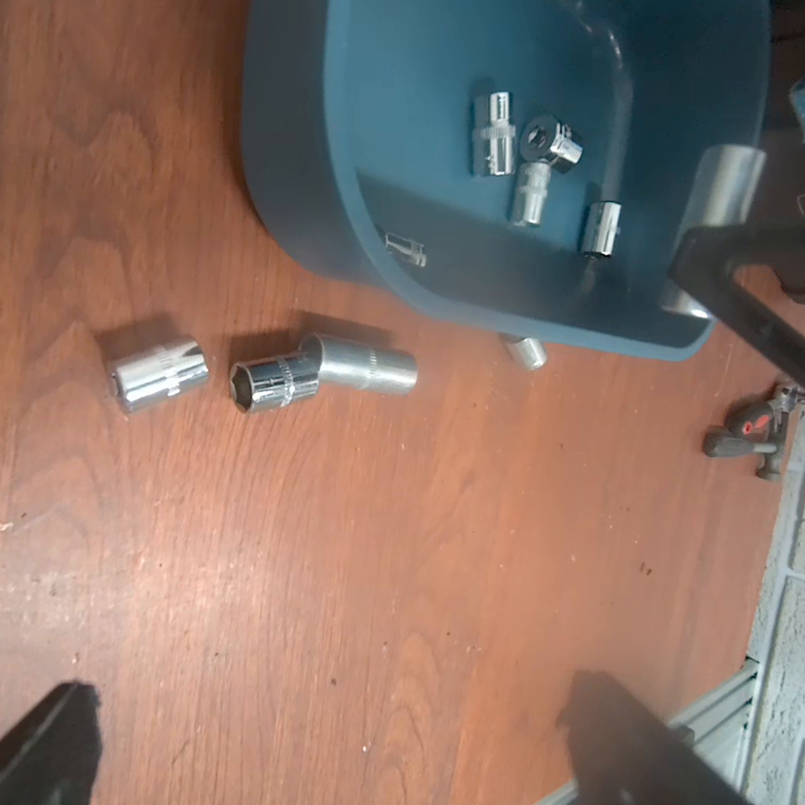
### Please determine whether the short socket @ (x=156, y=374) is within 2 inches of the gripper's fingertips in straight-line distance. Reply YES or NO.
NO

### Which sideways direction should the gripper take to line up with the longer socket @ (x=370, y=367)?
right

